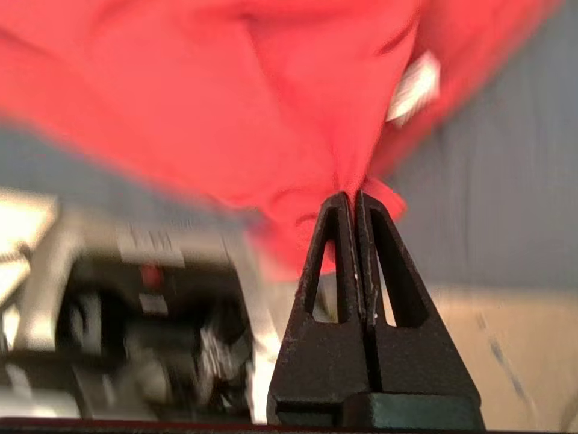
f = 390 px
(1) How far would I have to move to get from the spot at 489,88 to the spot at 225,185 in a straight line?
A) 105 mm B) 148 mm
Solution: B) 148 mm
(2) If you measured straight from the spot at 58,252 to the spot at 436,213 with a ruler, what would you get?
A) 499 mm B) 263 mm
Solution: B) 263 mm
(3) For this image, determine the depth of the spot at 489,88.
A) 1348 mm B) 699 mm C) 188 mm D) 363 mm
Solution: C) 188 mm
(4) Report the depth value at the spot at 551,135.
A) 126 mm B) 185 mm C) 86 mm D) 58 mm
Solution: B) 185 mm
